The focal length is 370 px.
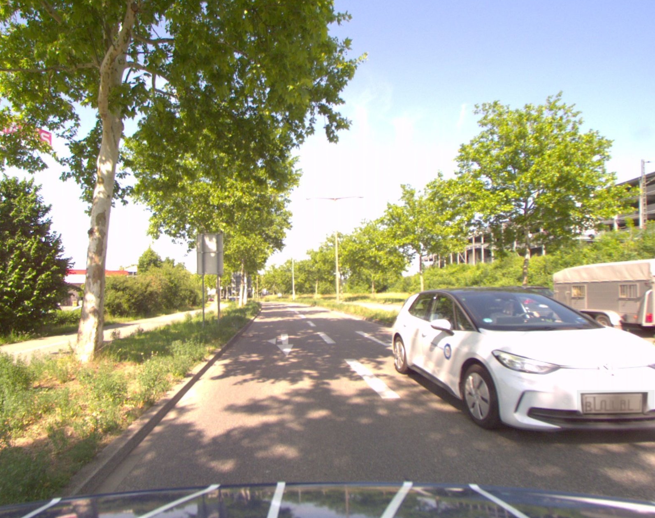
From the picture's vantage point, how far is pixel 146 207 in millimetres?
19178

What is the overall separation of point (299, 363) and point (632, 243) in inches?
1629

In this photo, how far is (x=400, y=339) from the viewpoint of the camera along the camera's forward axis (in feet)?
21.8

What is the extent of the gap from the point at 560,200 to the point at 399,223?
54.5 ft

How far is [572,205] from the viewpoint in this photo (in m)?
22.4

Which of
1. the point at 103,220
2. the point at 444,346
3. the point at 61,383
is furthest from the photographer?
the point at 103,220

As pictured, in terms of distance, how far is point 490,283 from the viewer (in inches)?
1951

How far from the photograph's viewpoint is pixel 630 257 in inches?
1302

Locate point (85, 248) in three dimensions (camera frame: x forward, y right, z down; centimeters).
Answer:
(667, -463, -20)

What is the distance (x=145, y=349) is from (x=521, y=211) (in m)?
23.3

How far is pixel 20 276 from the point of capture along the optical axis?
42.1 ft

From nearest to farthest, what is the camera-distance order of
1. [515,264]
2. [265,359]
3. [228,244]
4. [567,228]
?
[265,359] → [567,228] → [228,244] → [515,264]

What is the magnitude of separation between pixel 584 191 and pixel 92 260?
22.7 meters

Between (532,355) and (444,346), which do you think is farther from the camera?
(444,346)

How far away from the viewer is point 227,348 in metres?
10.2

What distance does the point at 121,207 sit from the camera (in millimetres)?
10452

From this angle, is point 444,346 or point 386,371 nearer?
point 444,346

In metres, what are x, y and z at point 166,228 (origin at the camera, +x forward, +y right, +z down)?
(19.84, -8.92, -1.68)

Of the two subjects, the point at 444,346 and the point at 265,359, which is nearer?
the point at 444,346

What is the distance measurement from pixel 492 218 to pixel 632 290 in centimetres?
1458

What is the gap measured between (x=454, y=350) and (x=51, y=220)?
55.0 ft

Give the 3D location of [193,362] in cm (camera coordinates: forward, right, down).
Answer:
(713, -272, 208)

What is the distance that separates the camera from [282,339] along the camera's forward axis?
13.0 meters
